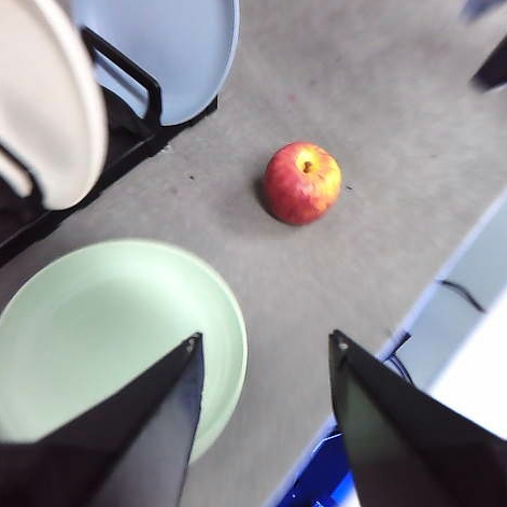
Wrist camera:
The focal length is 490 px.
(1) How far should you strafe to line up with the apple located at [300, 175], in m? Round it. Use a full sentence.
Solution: Lining my fingers up with the apple located at [300, 175] takes a sideways move of 0.03 m to the right.
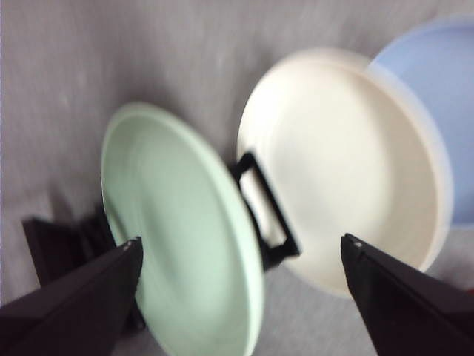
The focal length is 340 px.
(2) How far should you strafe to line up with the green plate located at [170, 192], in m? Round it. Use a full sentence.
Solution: Lining my fingers up with the green plate located at [170, 192] takes a sideways move of 0.05 m to the left.
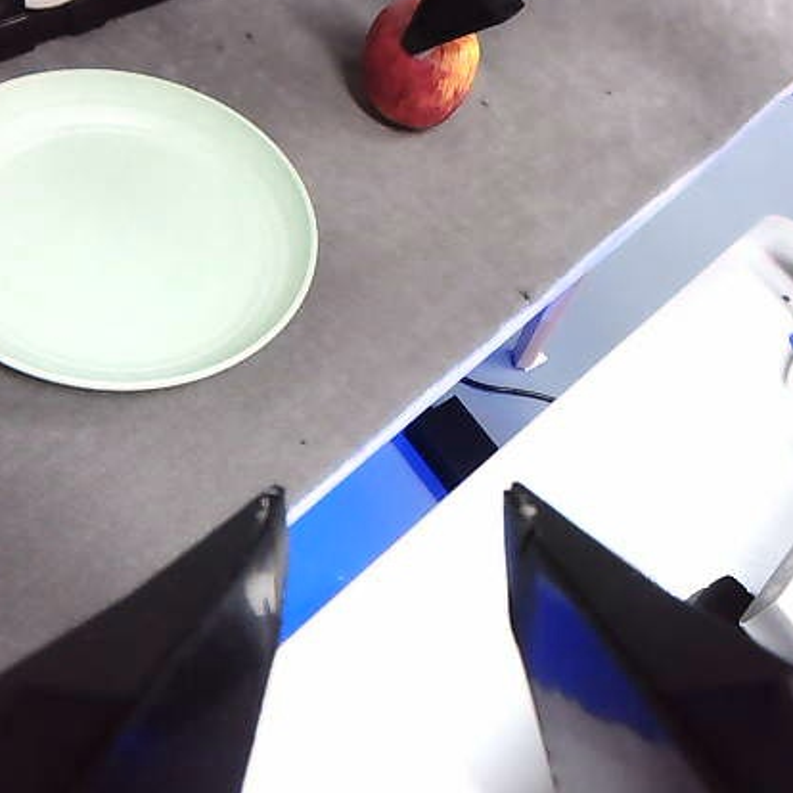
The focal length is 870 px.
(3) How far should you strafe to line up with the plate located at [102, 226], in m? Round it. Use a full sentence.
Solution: Lining my fingers up with the plate located at [102, 226] takes a sideways move of 0.15 m to the left.
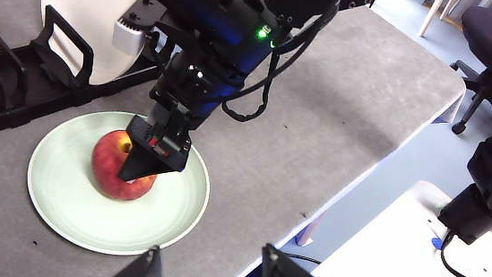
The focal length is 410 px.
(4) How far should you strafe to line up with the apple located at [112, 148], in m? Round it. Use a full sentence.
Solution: Lining my fingers up with the apple located at [112, 148] takes a sideways move of 0.10 m to the left.
